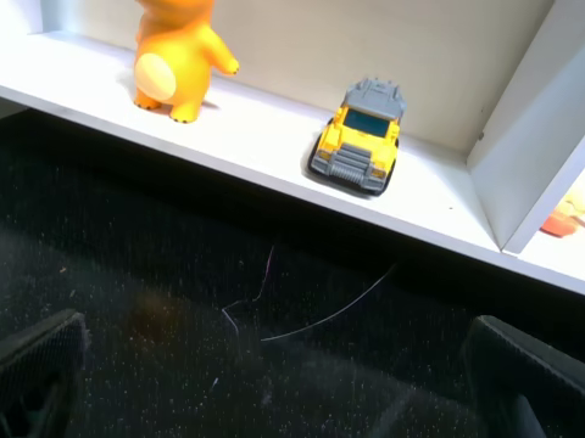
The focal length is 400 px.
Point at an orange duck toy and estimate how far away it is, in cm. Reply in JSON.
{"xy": [183, 49], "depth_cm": 31.6}
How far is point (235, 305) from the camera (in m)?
0.313
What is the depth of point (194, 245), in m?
0.363
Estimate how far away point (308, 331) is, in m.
0.307
